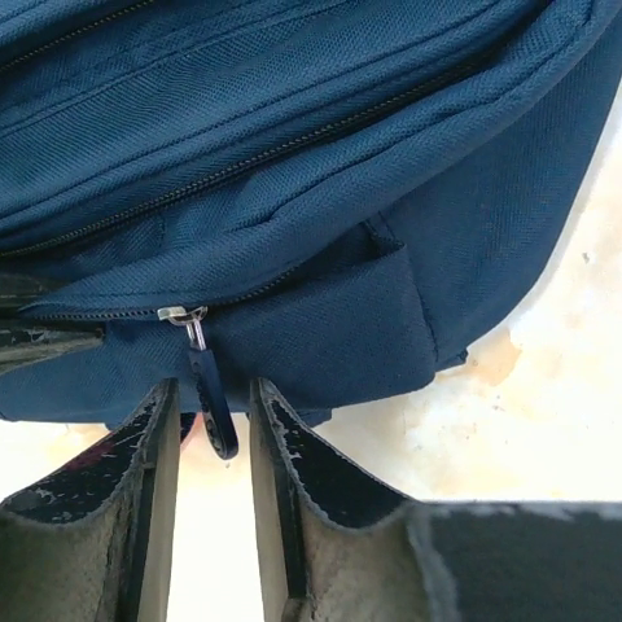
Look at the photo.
Query: Is the bag at <297, 165> within a radius of 30 millimeters around the gripper fingertips? True or false?
Result: false
